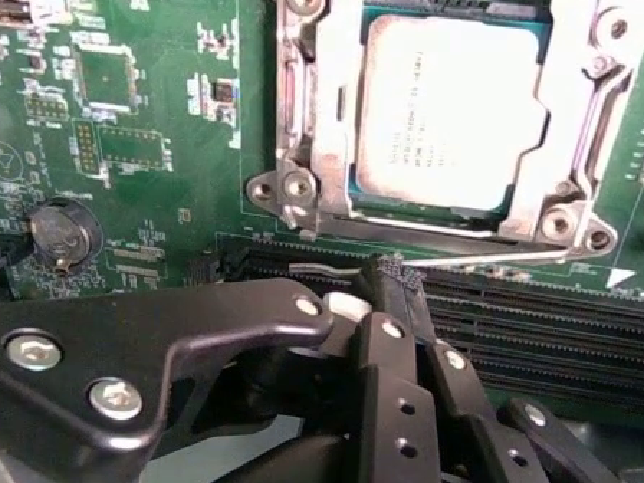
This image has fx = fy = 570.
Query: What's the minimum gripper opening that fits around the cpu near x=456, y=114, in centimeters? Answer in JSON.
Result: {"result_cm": 4.4}
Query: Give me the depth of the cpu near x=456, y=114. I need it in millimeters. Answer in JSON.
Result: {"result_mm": 136}
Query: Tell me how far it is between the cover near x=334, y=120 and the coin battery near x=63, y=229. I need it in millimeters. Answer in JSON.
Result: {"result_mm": 96}
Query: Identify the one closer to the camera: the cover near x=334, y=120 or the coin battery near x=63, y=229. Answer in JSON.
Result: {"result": "cover"}
